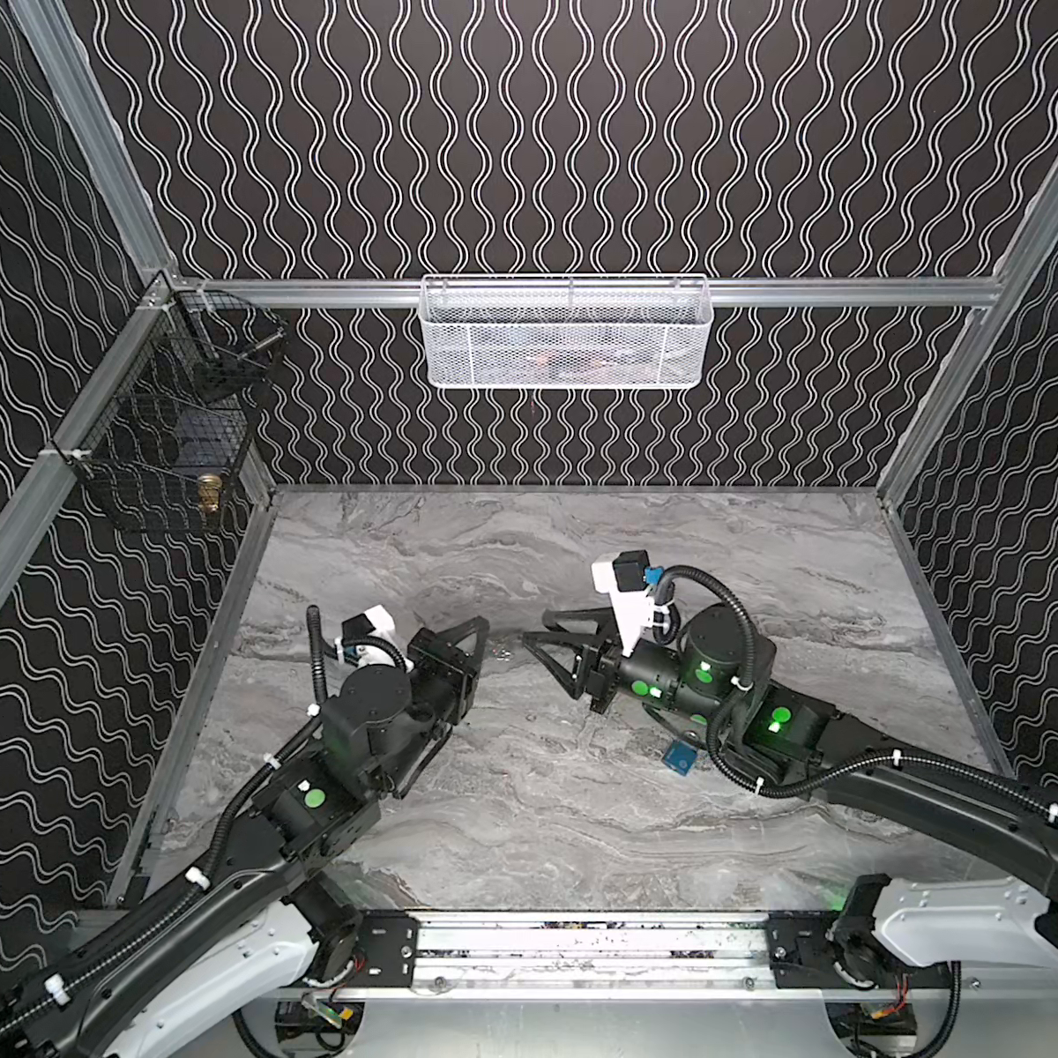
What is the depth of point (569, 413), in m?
1.140
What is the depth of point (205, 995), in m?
0.544
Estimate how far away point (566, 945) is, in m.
0.769
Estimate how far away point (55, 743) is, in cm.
74.7
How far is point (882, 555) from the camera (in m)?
1.138
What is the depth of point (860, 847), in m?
0.838
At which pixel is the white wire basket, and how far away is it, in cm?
(562, 332), 61.5 cm
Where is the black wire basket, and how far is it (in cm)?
(164, 446), 94.3 cm
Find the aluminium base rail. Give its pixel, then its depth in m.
(405, 955), 0.754 m
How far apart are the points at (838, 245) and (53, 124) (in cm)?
98.0
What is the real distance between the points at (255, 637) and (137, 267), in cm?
54.5
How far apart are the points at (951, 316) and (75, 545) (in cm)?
124.3
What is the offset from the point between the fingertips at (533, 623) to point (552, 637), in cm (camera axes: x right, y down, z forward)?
1.8, 0.8, -4.1
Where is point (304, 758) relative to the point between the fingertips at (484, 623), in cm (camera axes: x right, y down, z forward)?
-14.3, 10.2, -15.0
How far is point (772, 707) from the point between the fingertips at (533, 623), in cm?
23.8
